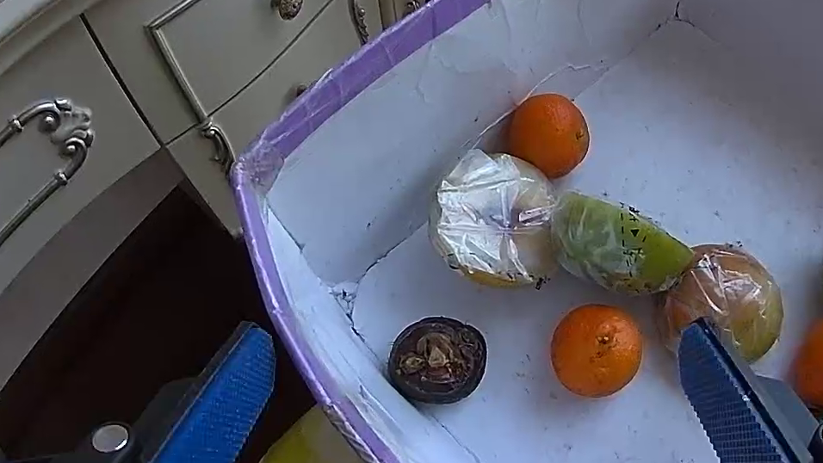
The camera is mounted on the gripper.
(1) Please tell me how long the larger green fruit near (607, 243) is.
Solution: About 2.3 inches.
(2) How far away does the larger green fruit near (607, 243) sit from the point where this was shot?
Solution: About 7.9 inches.
